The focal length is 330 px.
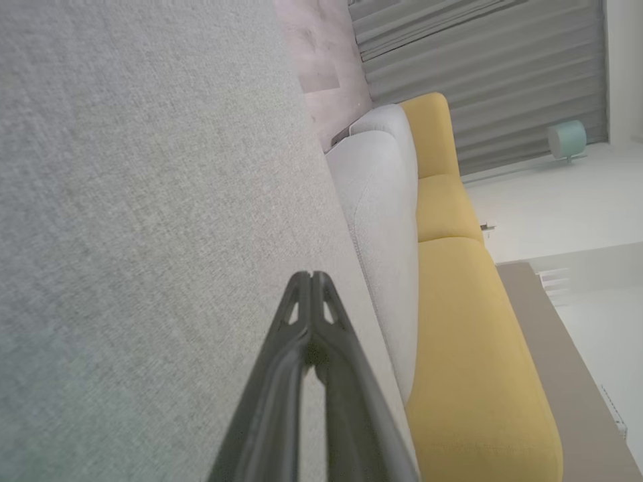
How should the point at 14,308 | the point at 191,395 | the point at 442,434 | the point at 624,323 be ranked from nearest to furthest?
the point at 14,308 → the point at 191,395 → the point at 442,434 → the point at 624,323

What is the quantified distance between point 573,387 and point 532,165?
2.79 metres

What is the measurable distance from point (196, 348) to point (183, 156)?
0.10 metres

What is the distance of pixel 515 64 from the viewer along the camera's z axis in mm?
3088

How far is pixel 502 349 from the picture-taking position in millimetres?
963

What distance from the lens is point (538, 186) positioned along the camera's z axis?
2.74 meters

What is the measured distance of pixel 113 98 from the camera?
14.1cm

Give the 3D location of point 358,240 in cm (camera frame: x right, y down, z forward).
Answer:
(7.1, 0.0, 63.4)

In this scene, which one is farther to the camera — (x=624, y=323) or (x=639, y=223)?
(x=639, y=223)

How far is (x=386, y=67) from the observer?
337.2cm

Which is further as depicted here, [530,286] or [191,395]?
[530,286]

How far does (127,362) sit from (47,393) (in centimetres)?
2.9

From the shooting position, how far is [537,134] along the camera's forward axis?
3.28 meters

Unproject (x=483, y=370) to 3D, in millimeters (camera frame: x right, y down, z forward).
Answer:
(457, 365, 912)

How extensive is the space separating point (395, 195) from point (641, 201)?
6.816 ft

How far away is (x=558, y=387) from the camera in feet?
3.57

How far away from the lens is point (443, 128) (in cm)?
265.7

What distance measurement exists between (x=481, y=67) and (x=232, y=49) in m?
3.64

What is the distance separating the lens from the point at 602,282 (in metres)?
1.79

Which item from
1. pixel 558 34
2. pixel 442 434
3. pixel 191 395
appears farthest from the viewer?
pixel 558 34

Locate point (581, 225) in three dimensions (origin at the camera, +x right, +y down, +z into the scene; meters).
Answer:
(1.575, -0.091, 2.006)

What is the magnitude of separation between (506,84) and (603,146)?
108.9cm

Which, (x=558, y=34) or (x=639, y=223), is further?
(x=558, y=34)
